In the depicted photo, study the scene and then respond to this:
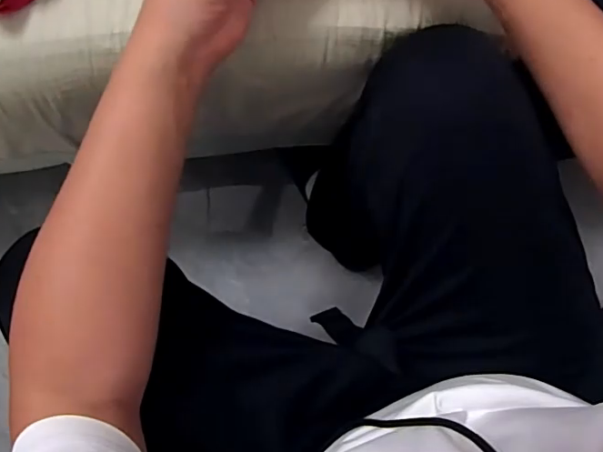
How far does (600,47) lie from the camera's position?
0.306 meters

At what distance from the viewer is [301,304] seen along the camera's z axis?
90.8 cm

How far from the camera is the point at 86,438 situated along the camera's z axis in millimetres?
292

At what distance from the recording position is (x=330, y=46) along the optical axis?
0.441 meters

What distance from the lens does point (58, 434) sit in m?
0.285

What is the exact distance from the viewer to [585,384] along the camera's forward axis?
0.445 m

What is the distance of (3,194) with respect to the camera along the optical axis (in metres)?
0.839

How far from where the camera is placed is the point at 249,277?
0.919m

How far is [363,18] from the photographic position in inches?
16.60

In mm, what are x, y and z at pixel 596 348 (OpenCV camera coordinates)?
(263, 116, 450)
